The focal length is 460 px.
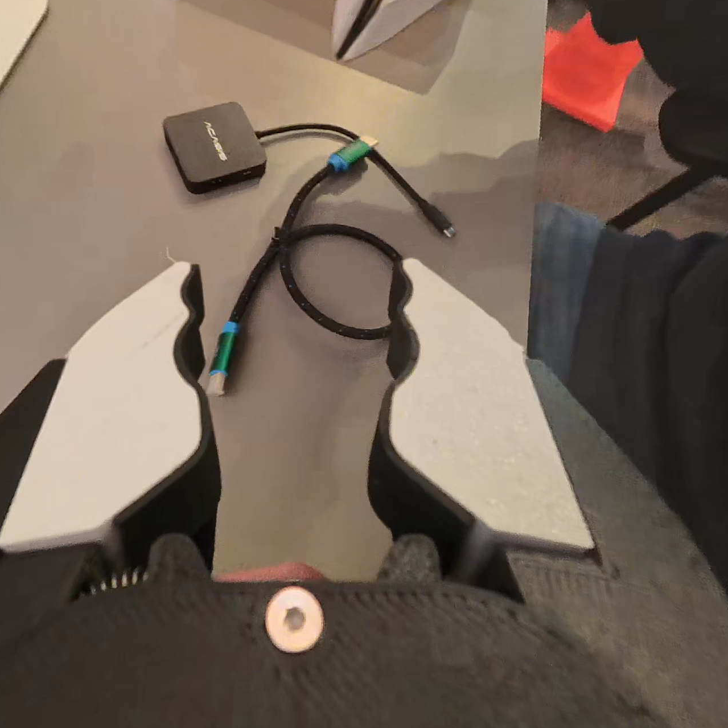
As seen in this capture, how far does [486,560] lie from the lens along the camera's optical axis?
0.069 metres

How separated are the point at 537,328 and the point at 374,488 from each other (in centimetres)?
33.1

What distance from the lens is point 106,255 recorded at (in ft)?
0.877

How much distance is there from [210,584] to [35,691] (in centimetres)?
1.8

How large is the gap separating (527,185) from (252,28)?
10.35 inches

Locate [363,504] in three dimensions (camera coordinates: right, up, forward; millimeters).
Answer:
(-4, -79, 282)

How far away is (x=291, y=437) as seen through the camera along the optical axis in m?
0.278

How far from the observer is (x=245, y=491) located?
0.864 feet

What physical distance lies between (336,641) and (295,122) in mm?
358

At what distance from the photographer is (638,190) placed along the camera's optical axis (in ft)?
4.658

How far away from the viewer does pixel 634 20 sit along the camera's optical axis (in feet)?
0.947

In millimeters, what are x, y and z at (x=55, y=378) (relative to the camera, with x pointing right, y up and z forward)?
(-58, -3, 79)

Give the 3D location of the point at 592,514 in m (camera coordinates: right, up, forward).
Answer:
(0.030, -0.020, 0.072)

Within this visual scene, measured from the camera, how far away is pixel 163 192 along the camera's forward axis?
0.288m

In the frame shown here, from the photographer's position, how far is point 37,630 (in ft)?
0.157

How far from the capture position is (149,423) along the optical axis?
7.4 cm
